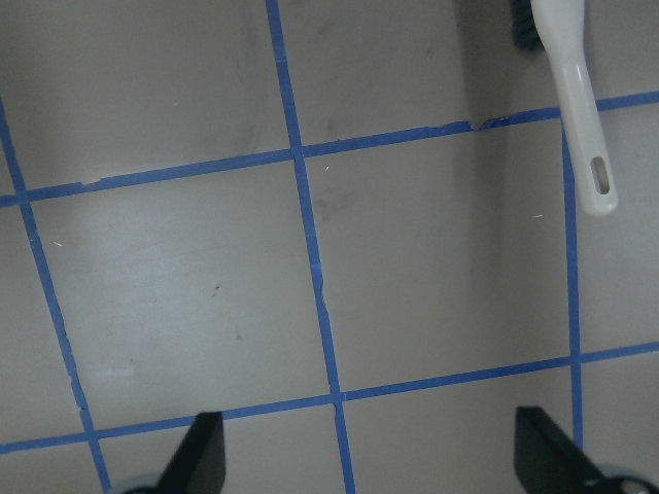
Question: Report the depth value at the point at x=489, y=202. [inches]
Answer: Roughly 17.1 in

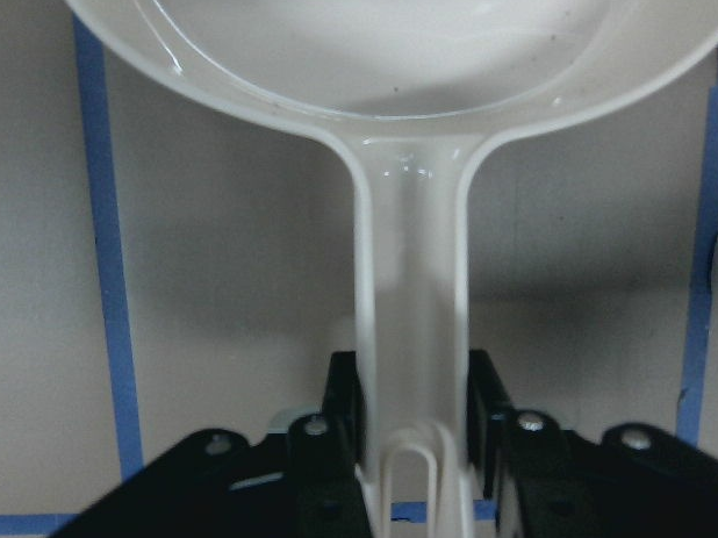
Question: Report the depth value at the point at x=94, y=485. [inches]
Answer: Roughly 8.6 in

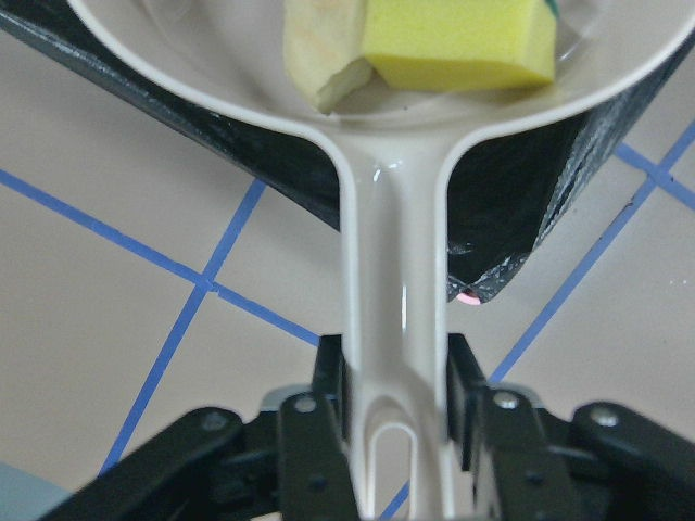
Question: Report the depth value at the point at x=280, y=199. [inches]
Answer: Roughly 14.2 in

